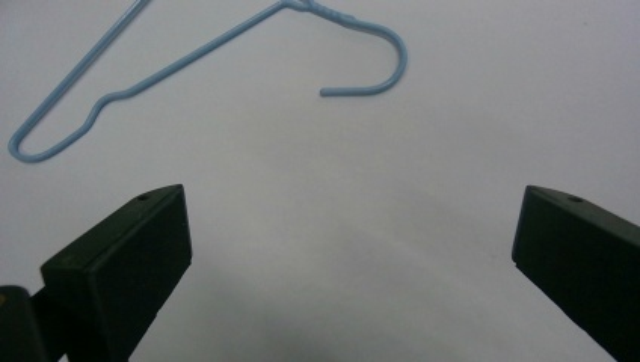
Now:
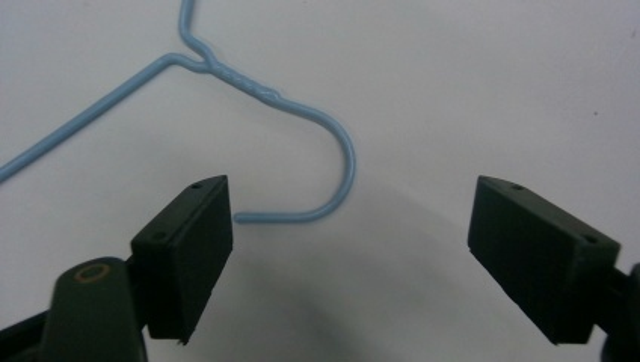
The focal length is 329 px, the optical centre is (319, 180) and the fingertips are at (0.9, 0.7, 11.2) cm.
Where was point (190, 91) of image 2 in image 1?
[295, 22]
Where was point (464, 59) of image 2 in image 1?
out of view
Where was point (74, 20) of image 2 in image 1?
out of view
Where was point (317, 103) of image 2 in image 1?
[381, 23]
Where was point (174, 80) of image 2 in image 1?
[284, 17]
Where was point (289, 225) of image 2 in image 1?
[359, 97]
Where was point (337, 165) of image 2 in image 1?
[394, 58]
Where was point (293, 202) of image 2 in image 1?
[362, 82]
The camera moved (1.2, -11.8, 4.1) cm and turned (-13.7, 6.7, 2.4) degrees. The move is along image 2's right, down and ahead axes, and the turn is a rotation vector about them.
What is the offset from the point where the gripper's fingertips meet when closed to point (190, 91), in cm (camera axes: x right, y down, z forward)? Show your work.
Same point in image 1: (295, 22)
Lens distortion: small
With the camera's turn undone = (295, 22) rotated by (13.7, -6.7, -2.4) degrees = (238, -92)
Parallax in y = -92 - 91 = -183 px
Pixels from centre = -92 - 180 = -272 px
Depth = (focal length * move down - pixels from centre * move ahead) / parallax = (329 * (-11.8) - (-272) * 4.1) / (-183) = (-3882.2 - (-1115.2)) / (-183) = -2767 / (-183) = 15.1 cm
Right of the camera = (x - centre x) * depth / focal length = (190 - 319) * 15.1 / 329 = -5.9 cm
Down from the camera = (y - centre y) * depth / focal length = (91 - 180) * 15.1 / 329 = -4.1 cm
Offset = (right, down, depth) - fingertips = (-5.9, -4.1, 15.1) - (0.9, 0.7, 11.2) = (-6.8, -4.8, 3.9) cm
Between the fingers? no
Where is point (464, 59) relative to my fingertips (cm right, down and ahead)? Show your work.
Same point in image 1: out of view, so can't triangulate
Depth ≈ 14.6 cm
Right of the camera = (x - centre x) * depth / focal length = (464 - 319) * 14.6 / 329 = 6.4 cm
Down from the camera = (y - centre y) * depth / focal length = (59 - 180) * 14.6 / 329 = -5.4 cm
Offset = (right, down, depth) - fingertips = (6.4, -5.4, 14.6) - (0.9, 0.7, 11.2) = (5.5, -6.1, 3.4) cm
Between the fingers? no
